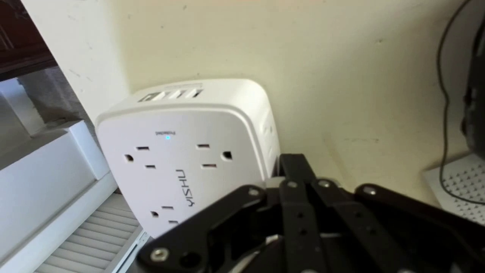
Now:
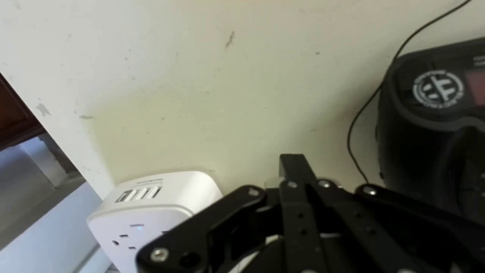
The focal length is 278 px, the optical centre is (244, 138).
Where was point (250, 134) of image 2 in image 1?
[304, 40]
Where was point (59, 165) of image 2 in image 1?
[38, 114]
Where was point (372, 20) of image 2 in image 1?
out of view
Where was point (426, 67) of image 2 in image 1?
out of view
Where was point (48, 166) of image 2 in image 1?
[25, 112]
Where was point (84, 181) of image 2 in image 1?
[63, 133]
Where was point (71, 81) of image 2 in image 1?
out of view
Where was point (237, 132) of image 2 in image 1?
[288, 36]
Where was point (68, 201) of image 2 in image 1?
[44, 152]
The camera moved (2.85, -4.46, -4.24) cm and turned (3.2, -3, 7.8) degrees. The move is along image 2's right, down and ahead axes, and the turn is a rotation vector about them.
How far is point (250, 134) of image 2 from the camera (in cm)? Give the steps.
Match in image 1: (304, 40)
Lens distortion: small
Corrected for the turn = (304, 40) rotated by (-3.2, 3, -7.8) degrees = (305, 48)
Parallax in y = 48 - 134 = -86 px
Pixels from centre = 48 - 138 = -90 px
Depth = (focal length · move down - pixels from centre · move ahead) / parallax = (278 · (-4.46) - (-90) · (-4.24)) / (-86) = (-1239.88 - 381.6) / (-86) = -1621.48 / (-86) = 18.9 cm
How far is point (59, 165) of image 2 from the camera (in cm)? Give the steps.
Match in image 1: (38, 114)
Lens distortion: small
Corrected for the turn = (38, 114) rotated by (-3.2, 3, -7.8) degrees = (60, 156)
Parallax in y = 156 - 165 = -9 px, too small to triangulate
Depth ≈ 127.2 cm
